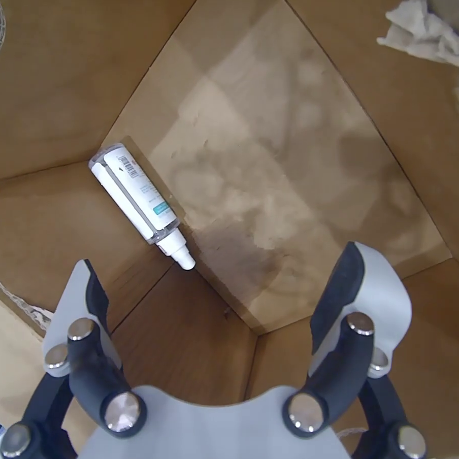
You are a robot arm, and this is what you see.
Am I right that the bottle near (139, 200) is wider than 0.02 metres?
Yes.
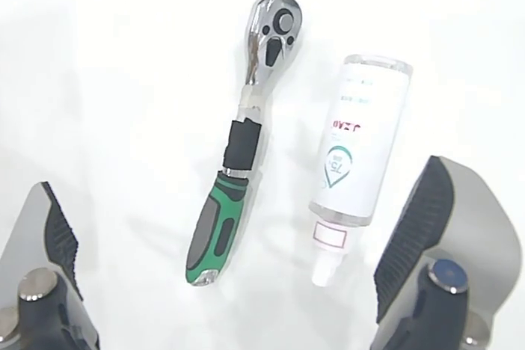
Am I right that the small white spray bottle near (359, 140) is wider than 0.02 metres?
Yes.
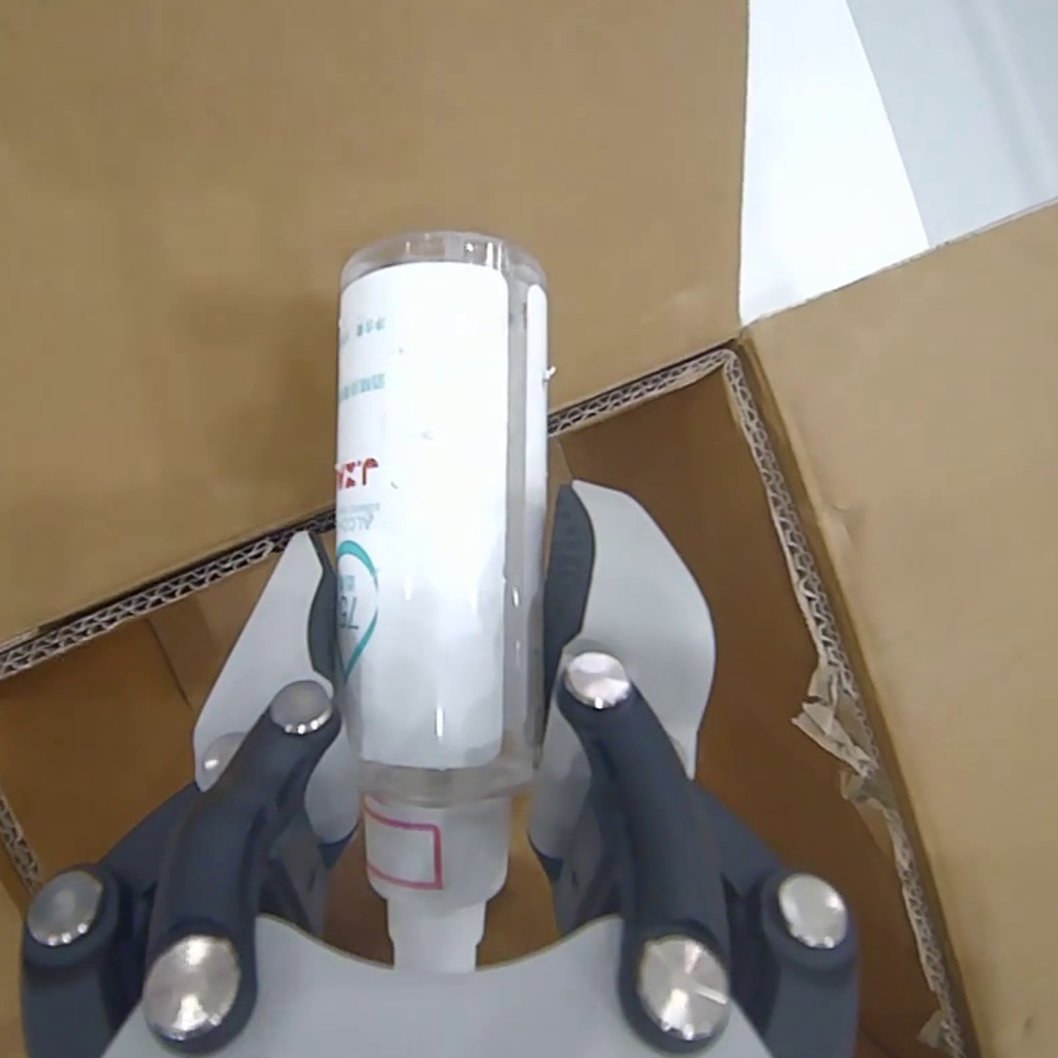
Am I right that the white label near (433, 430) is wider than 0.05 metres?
No.
